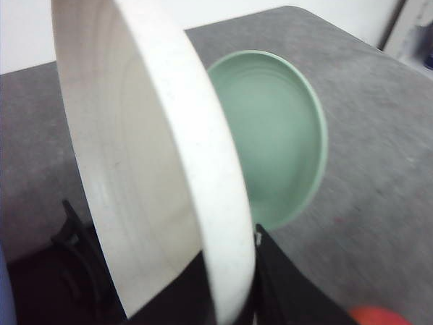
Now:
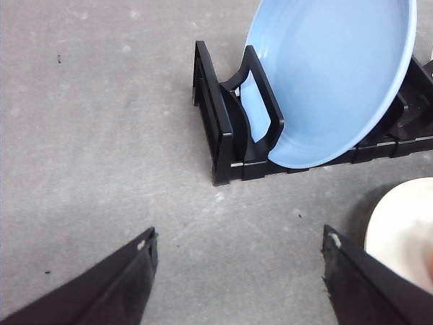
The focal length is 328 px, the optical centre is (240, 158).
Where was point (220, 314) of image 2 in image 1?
out of view
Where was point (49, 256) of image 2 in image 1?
out of view
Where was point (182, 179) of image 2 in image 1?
out of view
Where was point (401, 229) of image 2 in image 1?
out of view
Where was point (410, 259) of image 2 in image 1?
out of view
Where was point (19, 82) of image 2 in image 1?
out of view
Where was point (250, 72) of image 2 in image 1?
out of view
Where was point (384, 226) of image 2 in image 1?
out of view
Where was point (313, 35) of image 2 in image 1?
out of view
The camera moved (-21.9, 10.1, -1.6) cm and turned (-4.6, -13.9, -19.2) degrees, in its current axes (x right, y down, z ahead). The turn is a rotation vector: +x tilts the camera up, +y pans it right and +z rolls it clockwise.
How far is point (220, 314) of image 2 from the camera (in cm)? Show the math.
Same point in image 1: out of view, so can't triangulate
Depth by eye ≈ 26.2 cm
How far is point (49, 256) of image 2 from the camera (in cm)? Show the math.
Same point in image 1: out of view, so can't triangulate
Depth by eye ≈ 26.5 cm
